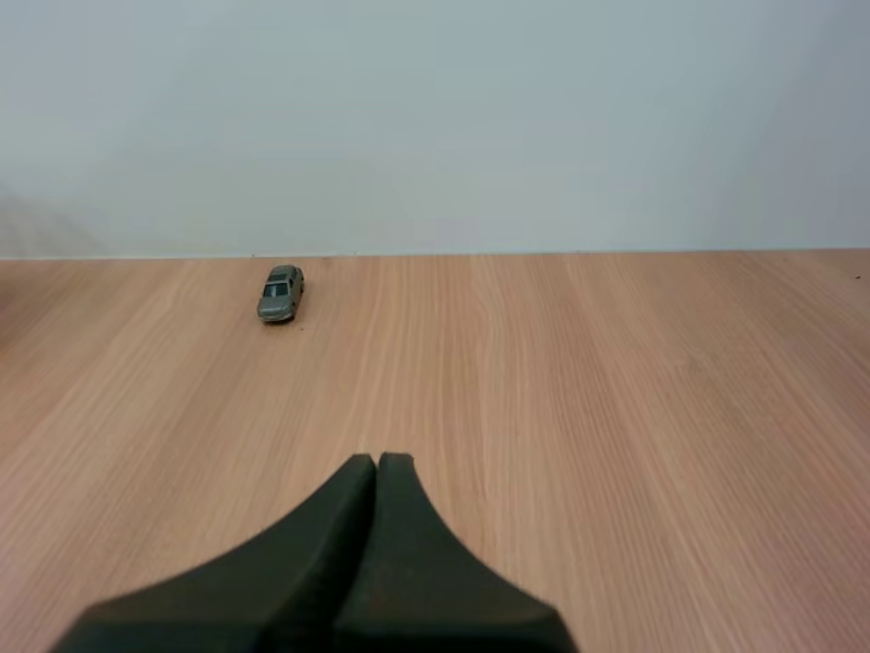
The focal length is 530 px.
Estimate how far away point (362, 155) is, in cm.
43.9
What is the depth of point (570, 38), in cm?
38.5
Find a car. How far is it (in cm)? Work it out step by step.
Location: (286, 285)
Edges: (263, 288), (299, 301)
Span in the image = sqrt((299 - 263)^2 + (301 - 288)^2) = 38 px
Physical span ≈ 2.8 cm
Depth = focal length * physical span / span in the image = 530 * 2.8 / 38 = 39.1 cm
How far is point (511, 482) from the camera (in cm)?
27.3
